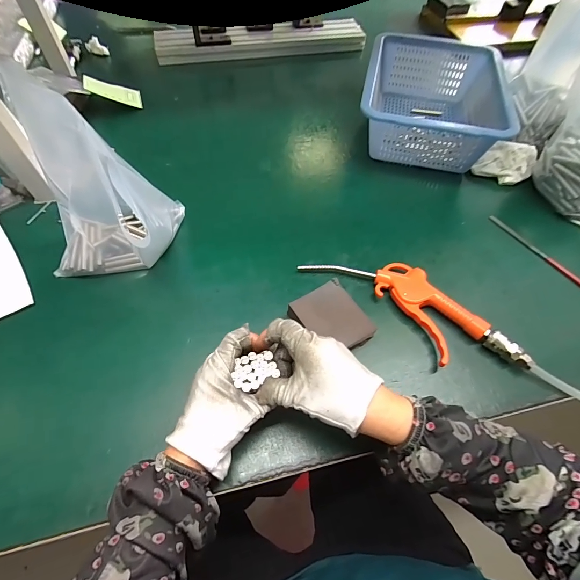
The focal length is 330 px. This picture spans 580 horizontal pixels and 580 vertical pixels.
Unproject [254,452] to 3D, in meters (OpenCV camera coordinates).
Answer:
(-0.035, 0.158, 0.317)

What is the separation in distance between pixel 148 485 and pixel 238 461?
90mm

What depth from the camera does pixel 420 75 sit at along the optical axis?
665 mm

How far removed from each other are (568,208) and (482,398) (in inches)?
13.88

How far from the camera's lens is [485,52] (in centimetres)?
60.9

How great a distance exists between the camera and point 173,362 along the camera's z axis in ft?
1.201

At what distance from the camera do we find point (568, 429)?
1.431 meters

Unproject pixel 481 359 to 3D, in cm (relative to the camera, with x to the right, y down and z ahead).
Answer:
(22.3, 8.0, 38.0)

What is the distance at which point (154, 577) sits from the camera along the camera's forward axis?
228 millimetres

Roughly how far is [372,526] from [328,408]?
0.908 ft

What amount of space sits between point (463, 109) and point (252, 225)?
498mm

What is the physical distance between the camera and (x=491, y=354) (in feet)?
1.245

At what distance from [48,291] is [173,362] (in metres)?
0.196

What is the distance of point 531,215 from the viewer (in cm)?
52.9

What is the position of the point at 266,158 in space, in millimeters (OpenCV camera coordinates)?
(-42, -231, 574)

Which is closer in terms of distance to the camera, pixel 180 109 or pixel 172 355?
pixel 172 355

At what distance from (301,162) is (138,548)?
0.541 meters

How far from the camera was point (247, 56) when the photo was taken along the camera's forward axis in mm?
752

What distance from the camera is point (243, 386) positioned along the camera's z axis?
0.296 metres

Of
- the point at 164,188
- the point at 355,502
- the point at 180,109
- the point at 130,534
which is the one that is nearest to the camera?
the point at 130,534

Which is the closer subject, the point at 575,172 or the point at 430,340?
the point at 430,340

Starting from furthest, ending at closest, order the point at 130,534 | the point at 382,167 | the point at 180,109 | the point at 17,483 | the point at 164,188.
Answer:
the point at 180,109, the point at 382,167, the point at 164,188, the point at 17,483, the point at 130,534
